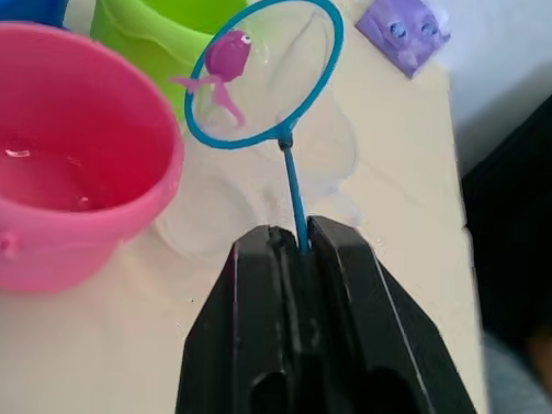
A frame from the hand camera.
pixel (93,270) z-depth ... 0.23 meters
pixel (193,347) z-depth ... 0.06 meters
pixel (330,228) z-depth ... 0.08 meters
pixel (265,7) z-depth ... 0.18 meters
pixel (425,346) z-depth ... 0.06 meters
